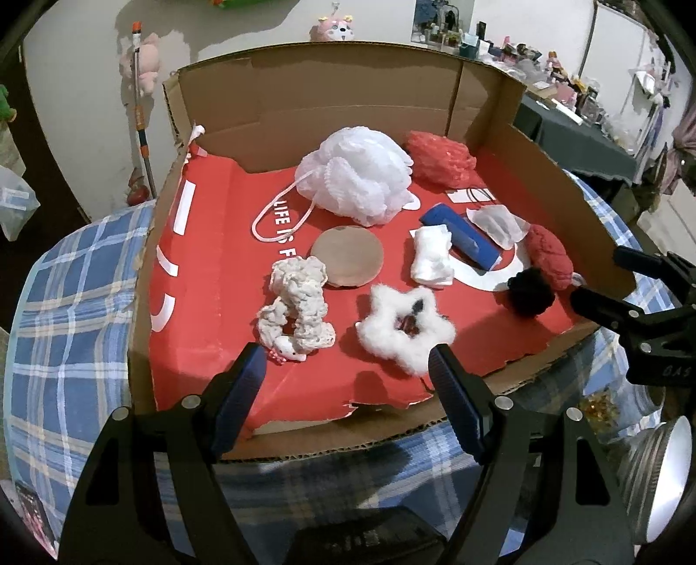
Estimate the real-world distance between point (396,263) and point (161,98). Answer in mm.
about 1152 millimetres
Given 370 millimetres, is point (376,355) nearer the camera than that?
yes
Depth of point (265,299) minus depth of point (378,459)? Answer in mm.
about 56 millimetres
From where this photo was taken, how far away is point (161,98)? Answer in mm.
about 692 millimetres
Tell me the distance between point (516,238) and point (168,364). Answer in mm.
about 292 millimetres
